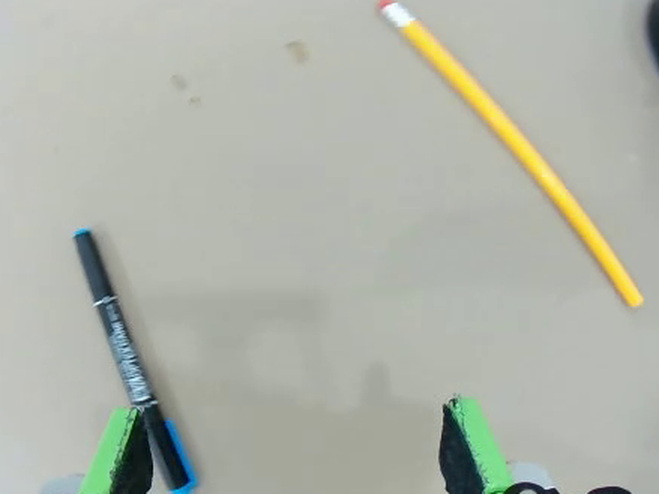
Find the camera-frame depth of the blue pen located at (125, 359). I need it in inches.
9
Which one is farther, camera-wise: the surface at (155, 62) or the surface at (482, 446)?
surface at (155, 62)
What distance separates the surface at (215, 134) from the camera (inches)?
10
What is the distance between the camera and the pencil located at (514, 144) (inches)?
9
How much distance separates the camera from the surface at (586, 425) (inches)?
9
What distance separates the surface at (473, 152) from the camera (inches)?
9
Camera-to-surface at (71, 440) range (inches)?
9
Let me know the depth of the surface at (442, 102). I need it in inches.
10
